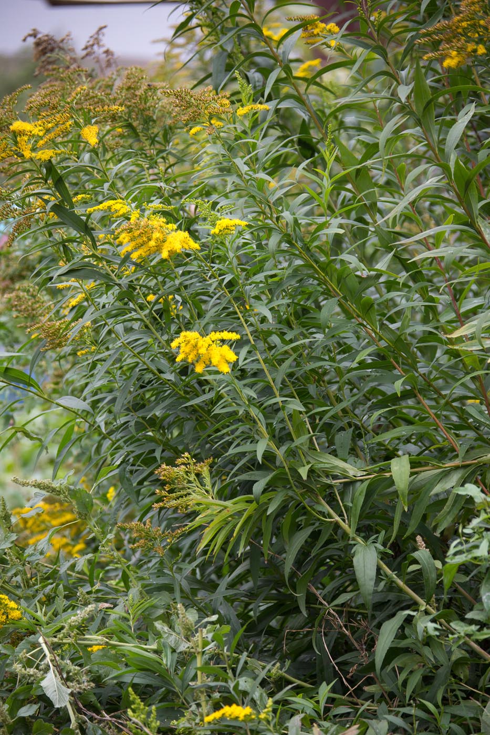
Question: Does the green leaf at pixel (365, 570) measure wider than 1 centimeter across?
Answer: yes

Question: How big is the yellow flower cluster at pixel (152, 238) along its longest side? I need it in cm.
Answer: 10

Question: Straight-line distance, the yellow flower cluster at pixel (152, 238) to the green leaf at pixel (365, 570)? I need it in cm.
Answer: 49

